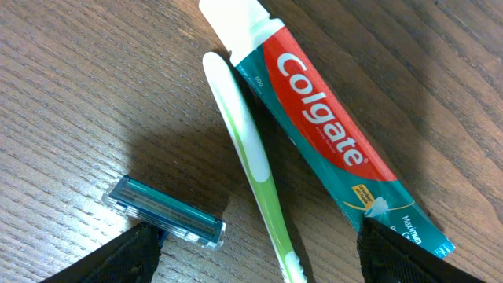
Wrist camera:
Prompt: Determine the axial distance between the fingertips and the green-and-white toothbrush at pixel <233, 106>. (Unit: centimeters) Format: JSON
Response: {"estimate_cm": 1.9}

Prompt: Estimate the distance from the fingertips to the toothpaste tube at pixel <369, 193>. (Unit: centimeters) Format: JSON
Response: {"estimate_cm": 4.7}

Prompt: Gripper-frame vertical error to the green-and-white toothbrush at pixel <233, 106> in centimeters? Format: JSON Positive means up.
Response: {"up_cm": 4.3}

